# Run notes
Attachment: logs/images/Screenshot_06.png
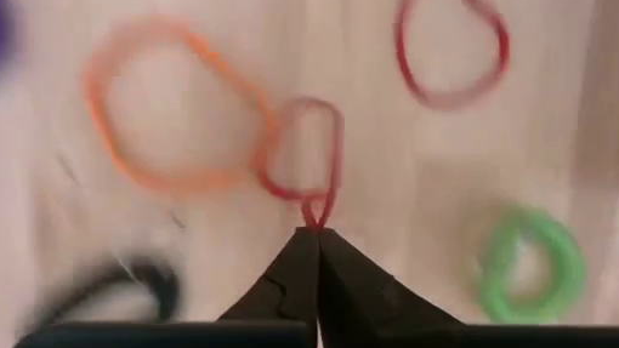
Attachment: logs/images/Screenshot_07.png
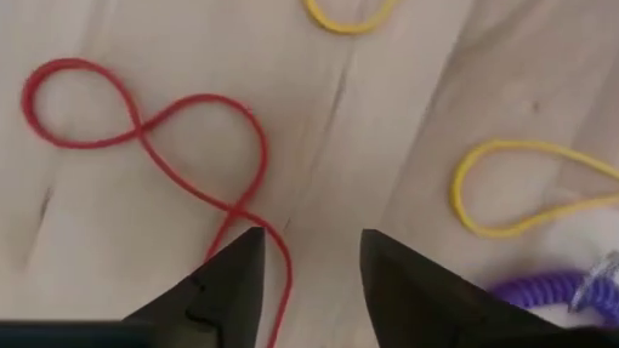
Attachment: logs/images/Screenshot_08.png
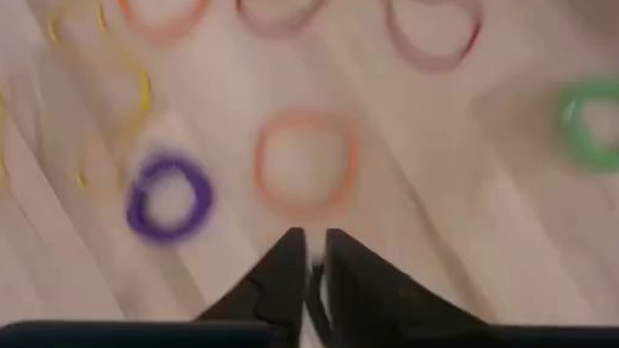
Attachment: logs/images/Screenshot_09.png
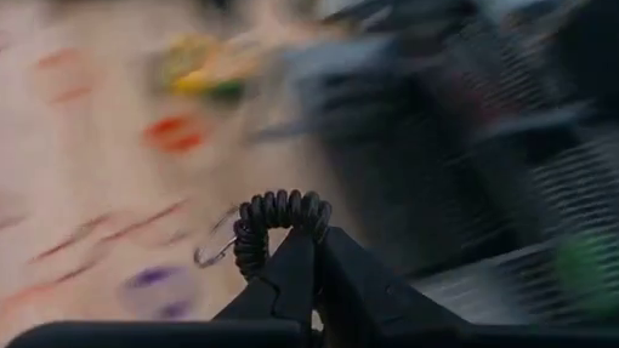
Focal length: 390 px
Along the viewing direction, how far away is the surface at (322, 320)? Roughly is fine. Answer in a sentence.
The distance between the lens and the surface at (322, 320) is 9cm.

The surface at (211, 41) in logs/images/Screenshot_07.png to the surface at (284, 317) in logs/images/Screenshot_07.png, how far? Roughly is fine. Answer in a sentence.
The distance of the surface at (211, 41) in logs/images/Screenshot_07.png from the surface at (284, 317) in logs/images/Screenshot_07.png is about 8cm.

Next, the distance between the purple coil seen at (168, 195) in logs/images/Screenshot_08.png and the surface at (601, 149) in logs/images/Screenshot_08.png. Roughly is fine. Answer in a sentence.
The real-world distance between the purple coil seen at (168, 195) in logs/images/Screenshot_08.png and the surface at (601, 149) in logs/images/Screenshot_08.png is approximately 23cm.

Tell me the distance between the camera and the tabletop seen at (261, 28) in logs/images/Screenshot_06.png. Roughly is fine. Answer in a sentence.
The tabletop seen at (261, 28) in logs/images/Screenshot_06.png has a depth from the camera of 13cm.

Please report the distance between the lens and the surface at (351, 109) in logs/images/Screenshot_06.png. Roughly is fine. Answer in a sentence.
From the look of it, the surface at (351, 109) in logs/images/Screenshot_06.png is 14cm from the camera.

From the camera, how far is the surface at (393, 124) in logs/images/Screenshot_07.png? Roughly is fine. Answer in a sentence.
In camera coordinates, the surface at (393, 124) in logs/images/Screenshot_07.png has a depth of 12cm.

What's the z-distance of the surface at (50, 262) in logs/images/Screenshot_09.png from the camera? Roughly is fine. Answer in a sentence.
Relative to the camera, the surface at (50, 262) in logs/images/Screenshot_09.png sits at a depth of 33cm.

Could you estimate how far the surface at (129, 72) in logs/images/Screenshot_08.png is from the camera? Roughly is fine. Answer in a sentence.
The camera is separated from the surface at (129, 72) in logs/images/Screenshot_08.png by 23cm.

